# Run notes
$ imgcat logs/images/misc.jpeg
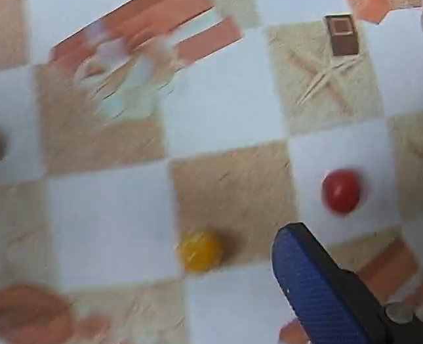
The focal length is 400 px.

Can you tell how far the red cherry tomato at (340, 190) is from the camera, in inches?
I'd say 8.0 in.
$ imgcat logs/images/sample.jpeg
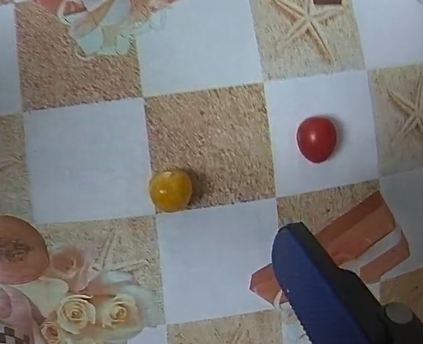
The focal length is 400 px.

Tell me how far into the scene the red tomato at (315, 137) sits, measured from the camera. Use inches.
Close to 8.1 in.
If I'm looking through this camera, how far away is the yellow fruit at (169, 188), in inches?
About 7.8 in from the camera.
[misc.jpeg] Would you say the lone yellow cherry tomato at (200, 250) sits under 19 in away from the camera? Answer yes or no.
yes
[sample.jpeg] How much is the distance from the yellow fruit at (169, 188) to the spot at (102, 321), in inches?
I get 3.4 in.
